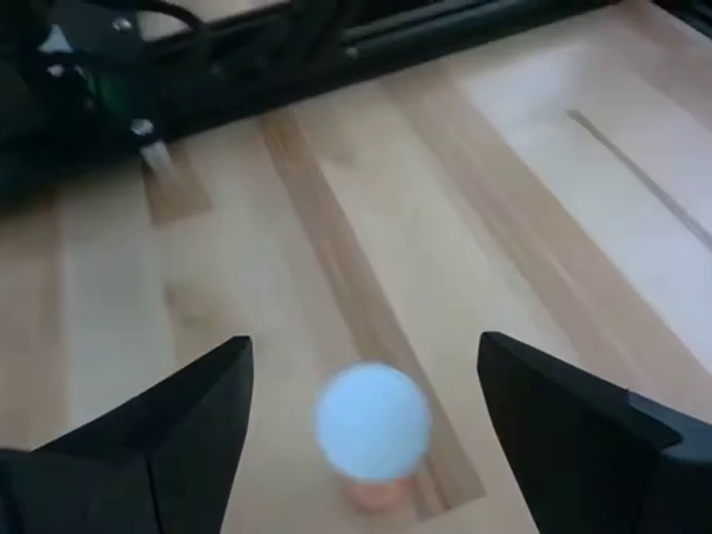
- round white cap pixel: (376, 423)
